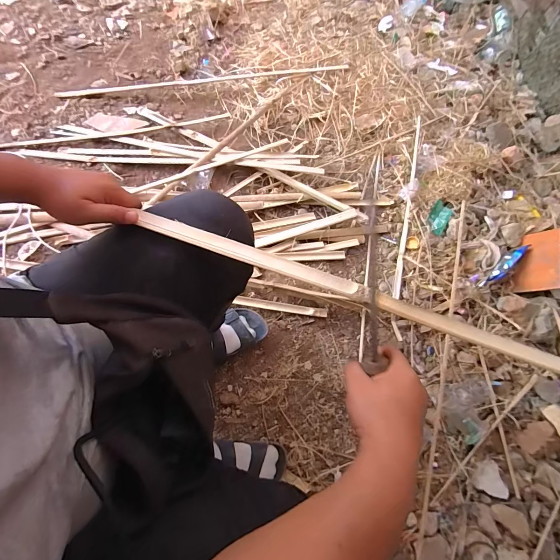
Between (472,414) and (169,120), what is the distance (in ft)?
4.190

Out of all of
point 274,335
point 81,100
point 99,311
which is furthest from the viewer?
point 81,100

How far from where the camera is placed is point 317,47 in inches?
46.64

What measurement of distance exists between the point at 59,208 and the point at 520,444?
3.392ft

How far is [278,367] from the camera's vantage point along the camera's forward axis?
30.33 inches

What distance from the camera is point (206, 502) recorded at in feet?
1.044

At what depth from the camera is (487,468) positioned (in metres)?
0.712

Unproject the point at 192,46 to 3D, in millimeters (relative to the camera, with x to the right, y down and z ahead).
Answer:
(-368, -982, 1226)

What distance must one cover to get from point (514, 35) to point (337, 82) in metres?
0.890

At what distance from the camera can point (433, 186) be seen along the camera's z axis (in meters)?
0.962

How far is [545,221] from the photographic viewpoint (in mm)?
928

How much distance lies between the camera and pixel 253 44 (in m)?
1.249

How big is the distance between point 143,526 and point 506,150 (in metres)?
1.346

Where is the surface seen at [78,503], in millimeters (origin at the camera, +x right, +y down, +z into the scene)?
(-174, 192, 262)

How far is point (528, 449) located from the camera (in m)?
0.714

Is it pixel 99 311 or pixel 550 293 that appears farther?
pixel 550 293

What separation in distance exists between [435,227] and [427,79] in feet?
2.220

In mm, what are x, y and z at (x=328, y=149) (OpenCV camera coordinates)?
(174, -464, 1050)

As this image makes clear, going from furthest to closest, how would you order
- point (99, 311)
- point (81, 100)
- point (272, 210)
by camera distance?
point (81, 100), point (272, 210), point (99, 311)

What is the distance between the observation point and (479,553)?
65.7 cm

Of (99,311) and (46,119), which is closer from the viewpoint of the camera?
(99,311)

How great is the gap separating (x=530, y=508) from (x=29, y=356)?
3.209ft

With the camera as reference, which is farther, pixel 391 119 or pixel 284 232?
pixel 391 119
